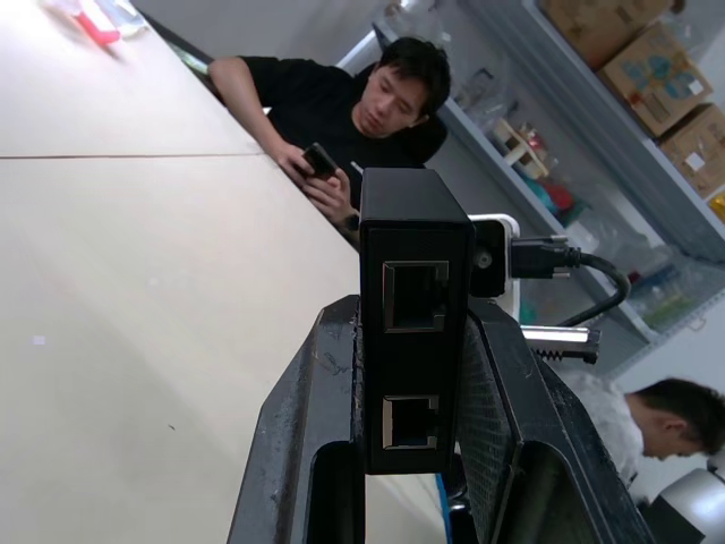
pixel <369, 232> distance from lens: 8 centimeters
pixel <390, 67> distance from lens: 105 centimeters
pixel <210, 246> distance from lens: 36 centimeters
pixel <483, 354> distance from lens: 7 centimeters
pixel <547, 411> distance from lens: 6 centimeters
